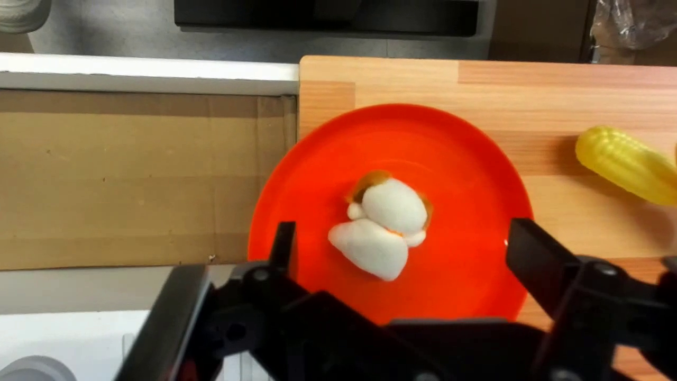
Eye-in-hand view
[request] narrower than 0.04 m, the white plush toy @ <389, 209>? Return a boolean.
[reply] false
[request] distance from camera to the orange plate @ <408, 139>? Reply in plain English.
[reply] I'd estimate 0.267 m.
